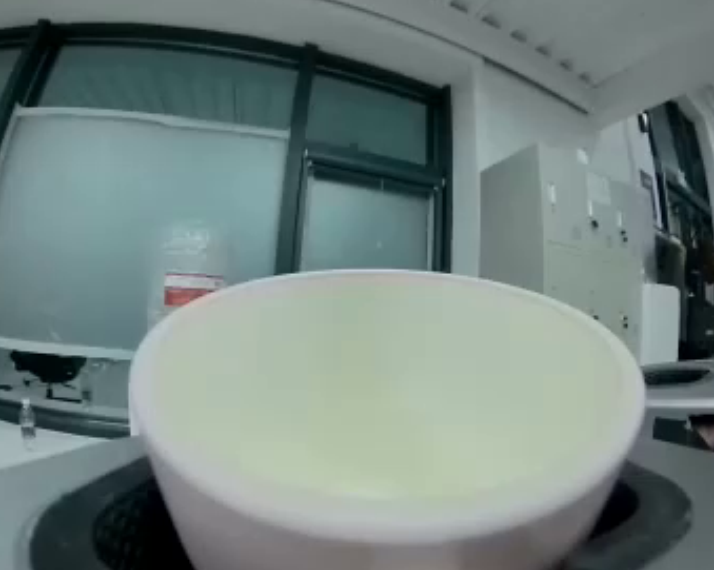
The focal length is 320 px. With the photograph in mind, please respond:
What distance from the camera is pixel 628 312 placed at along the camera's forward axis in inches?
51.10

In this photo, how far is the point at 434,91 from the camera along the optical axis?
1.863 metres

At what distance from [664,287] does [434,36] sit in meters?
1.982

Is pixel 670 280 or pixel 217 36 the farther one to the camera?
pixel 670 280

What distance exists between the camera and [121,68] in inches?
53.19

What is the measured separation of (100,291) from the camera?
51.05 inches

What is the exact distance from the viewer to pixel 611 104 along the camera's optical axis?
1.758 meters

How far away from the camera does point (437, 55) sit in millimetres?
1571

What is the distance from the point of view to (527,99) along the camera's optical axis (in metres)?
1.733

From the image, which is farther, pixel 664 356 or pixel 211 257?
pixel 664 356

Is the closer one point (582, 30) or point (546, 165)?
point (546, 165)

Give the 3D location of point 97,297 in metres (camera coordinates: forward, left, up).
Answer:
(1.293, 1.228, -0.068)

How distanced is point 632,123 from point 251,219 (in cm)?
349.1

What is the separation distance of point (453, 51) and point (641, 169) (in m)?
2.196

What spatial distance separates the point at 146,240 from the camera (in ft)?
4.503

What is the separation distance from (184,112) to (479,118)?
1.617 metres

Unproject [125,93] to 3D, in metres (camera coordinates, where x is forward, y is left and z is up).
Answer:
(1.368, 1.277, 1.026)
